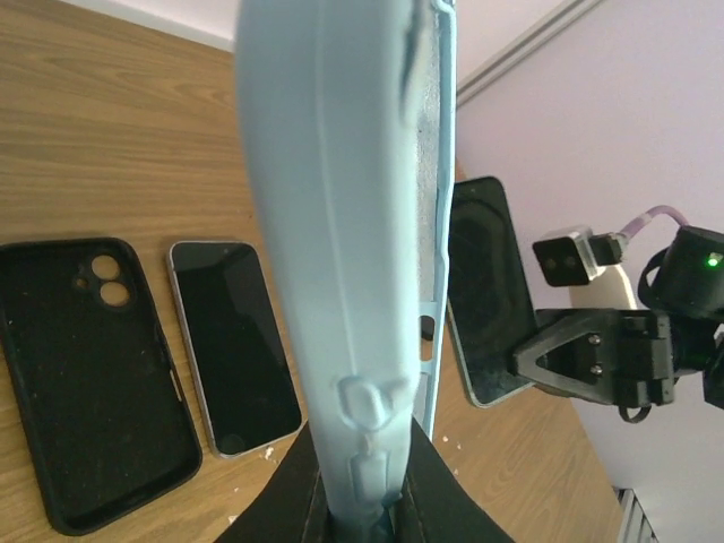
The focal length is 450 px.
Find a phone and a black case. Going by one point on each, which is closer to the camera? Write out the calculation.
Phone: at (244, 387), depth ≈ 29.6 cm
Black case: at (104, 410), depth ≈ 23.5 cm
Depths: 23.5 < 29.6
Answer: black case
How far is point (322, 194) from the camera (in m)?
0.044
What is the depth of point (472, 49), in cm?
67.8
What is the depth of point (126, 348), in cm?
25.4
